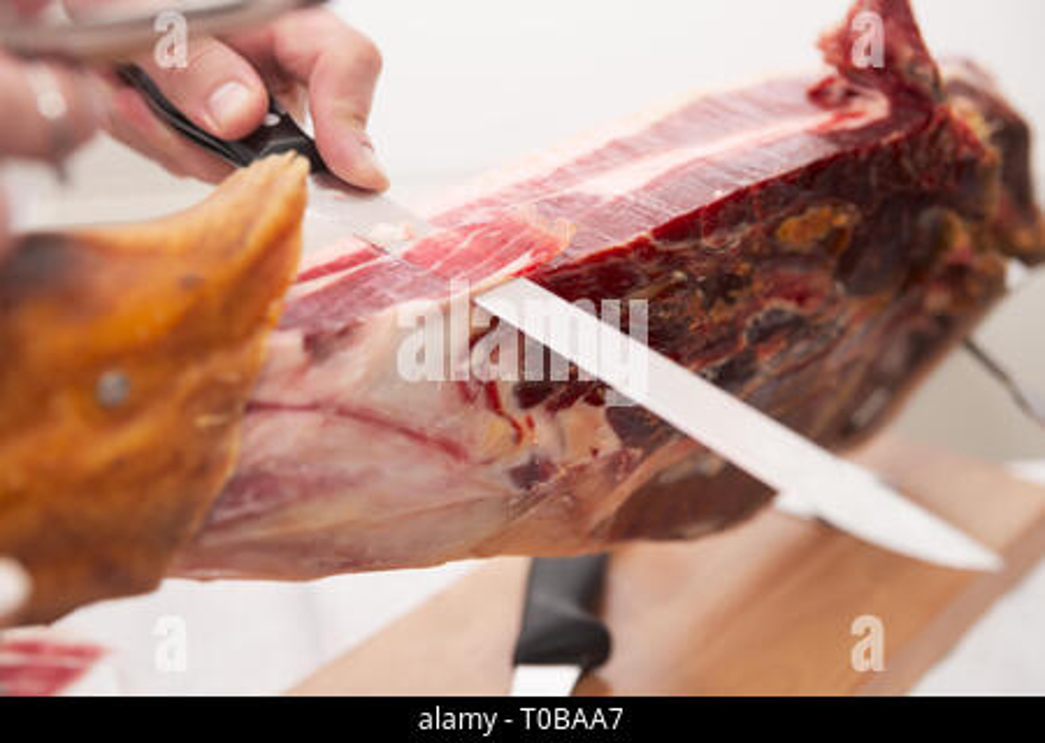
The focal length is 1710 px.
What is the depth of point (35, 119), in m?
0.548
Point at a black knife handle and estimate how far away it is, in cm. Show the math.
Pixel: (231, 149)
Edge pixels: (119, 75), (326, 168)
Size in pixels = √((326 − 119)² + (168 − 75)²) = 227 px
True size ≈ 9.0 cm
Depth = focal length × true size ÷ size in pixels = 1710 × 9.0 ÷ 227 = 67.8 cm
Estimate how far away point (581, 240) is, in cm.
71.5
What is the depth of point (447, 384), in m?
0.681
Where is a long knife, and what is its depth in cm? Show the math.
Pixel: (637, 374)
Edge pixels: (128, 75), (985, 570)
Size in pixels = √((985 − 128)² + (570 − 75)²) = 990 px
True size ≈ 38.9 cm
Depth = focal length × true size ÷ size in pixels = 1710 × 38.9 ÷ 990 = 67.2 cm
